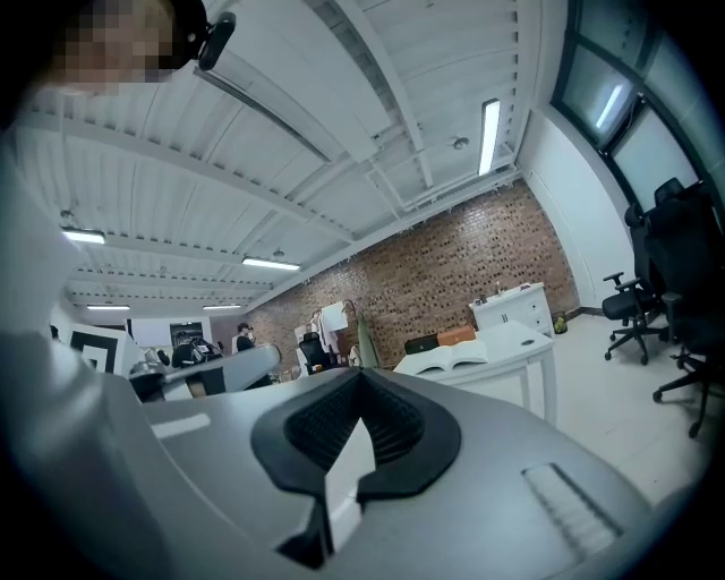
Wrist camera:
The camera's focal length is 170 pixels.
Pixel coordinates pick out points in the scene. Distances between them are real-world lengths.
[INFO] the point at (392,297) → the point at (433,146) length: 2.4 m
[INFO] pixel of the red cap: red cap not visible
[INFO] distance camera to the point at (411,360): 1.0 m
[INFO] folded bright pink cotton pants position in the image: no folded bright pink cotton pants visible
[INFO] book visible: yes
